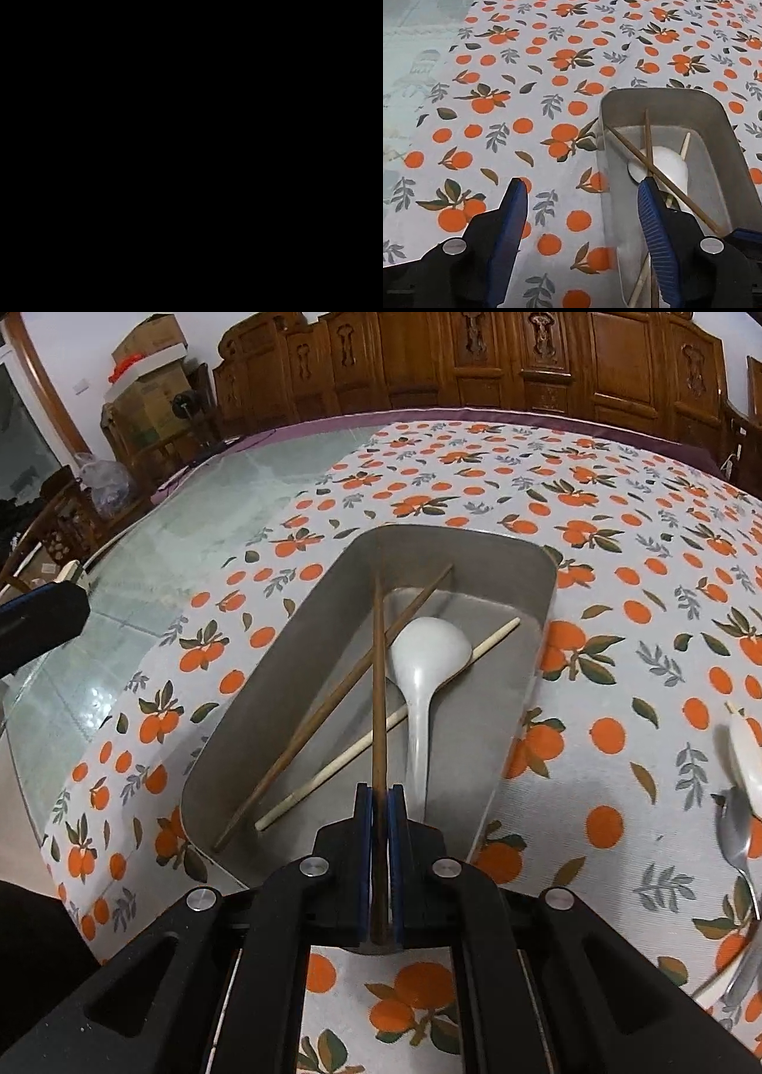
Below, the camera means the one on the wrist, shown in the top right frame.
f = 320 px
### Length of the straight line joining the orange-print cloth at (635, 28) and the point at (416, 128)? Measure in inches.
around 13.6 inches

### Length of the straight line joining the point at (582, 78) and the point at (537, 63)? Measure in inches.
around 2.5 inches

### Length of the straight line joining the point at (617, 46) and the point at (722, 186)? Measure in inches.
around 9.7 inches

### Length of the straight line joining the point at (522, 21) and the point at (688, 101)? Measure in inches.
around 11.6 inches

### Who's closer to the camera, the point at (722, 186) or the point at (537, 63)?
the point at (722, 186)

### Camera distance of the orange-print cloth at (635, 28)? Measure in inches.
around 17.9 inches

